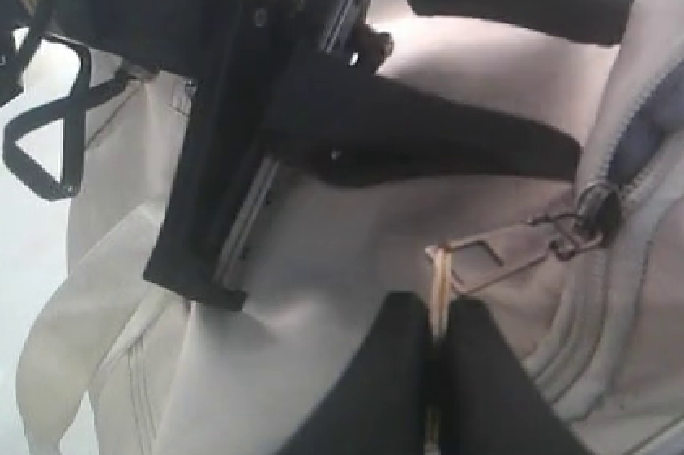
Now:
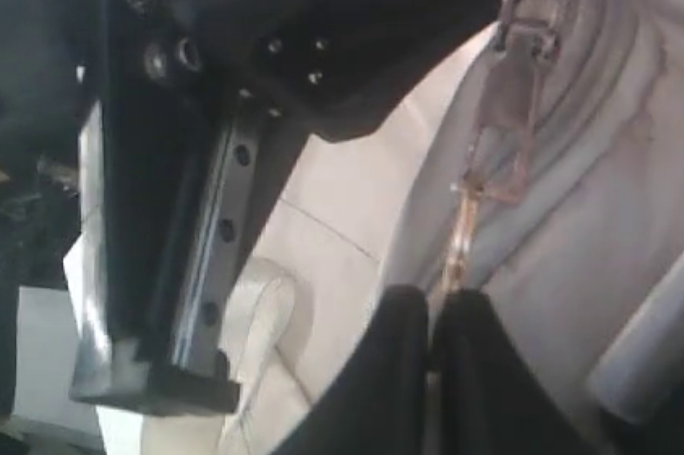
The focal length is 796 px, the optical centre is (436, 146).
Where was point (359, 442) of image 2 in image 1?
on the gripper
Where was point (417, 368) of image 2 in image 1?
on the gripper
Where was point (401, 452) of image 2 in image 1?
on the gripper
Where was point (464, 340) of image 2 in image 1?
on the gripper
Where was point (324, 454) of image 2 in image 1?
on the gripper
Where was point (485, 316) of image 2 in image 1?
on the gripper
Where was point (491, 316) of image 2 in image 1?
on the gripper
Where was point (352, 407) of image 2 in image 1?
on the gripper
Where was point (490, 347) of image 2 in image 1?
on the gripper
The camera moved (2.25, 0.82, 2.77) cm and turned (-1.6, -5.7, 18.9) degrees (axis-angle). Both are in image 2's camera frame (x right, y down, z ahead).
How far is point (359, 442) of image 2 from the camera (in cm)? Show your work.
In image 1: it moves with the camera, so can't triangulate
Depth by eye ≈ 7.7 cm
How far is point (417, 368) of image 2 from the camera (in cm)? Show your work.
In image 1: it moves with the camera, so can't triangulate
Depth by eye ≈ 9.4 cm
